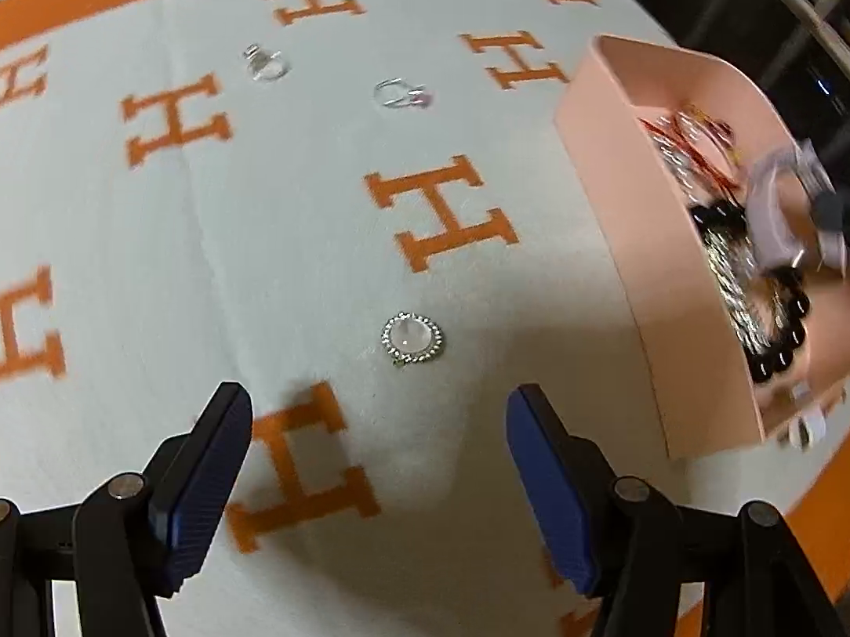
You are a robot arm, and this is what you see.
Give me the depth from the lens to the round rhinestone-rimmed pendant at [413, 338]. Roughly 16.4 centimeters.
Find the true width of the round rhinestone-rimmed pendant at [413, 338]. Roughly 2.2 centimeters.
